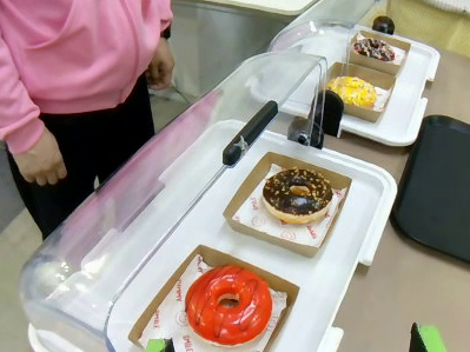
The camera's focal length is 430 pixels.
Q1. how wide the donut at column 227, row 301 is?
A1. Just about 0.09 m.

